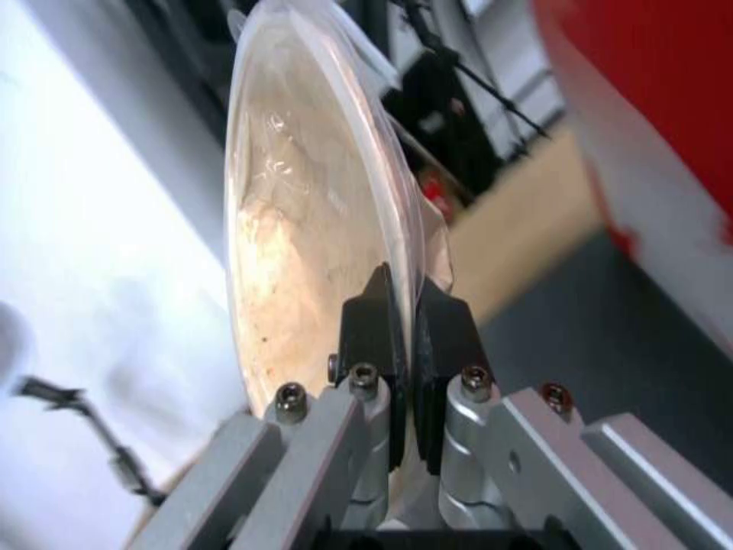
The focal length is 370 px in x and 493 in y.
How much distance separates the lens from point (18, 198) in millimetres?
689

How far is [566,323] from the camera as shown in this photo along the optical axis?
1.181 feet

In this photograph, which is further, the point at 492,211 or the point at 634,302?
the point at 492,211

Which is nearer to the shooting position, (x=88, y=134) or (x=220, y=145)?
(x=88, y=134)

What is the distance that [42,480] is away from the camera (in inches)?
37.27

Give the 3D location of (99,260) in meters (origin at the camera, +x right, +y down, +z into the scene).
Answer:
(-0.526, -0.023, 0.720)

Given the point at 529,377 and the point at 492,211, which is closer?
the point at 529,377

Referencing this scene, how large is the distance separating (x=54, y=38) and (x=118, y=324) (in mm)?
405

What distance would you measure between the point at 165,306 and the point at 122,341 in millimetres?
136

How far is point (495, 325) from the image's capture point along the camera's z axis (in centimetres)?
43.6

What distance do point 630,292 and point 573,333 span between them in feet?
0.178

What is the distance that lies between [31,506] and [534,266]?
1306 millimetres

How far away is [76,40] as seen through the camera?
61.5cm

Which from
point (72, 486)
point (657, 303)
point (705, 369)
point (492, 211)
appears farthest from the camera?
point (72, 486)

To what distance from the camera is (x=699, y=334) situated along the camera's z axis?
0.870 feet

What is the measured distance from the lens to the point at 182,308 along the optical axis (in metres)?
0.743

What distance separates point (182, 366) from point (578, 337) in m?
0.755

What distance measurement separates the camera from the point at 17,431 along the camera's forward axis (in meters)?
0.896

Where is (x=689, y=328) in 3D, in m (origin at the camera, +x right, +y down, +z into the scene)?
(0.237, 0.029, 0.273)

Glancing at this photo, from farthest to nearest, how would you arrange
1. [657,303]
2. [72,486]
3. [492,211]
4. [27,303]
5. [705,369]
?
[72,486] > [27,303] > [492,211] > [657,303] > [705,369]

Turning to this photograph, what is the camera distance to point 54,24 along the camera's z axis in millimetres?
597

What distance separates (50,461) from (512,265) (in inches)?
44.75

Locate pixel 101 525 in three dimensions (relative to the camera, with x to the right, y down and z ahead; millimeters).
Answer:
(-723, 505, 994)
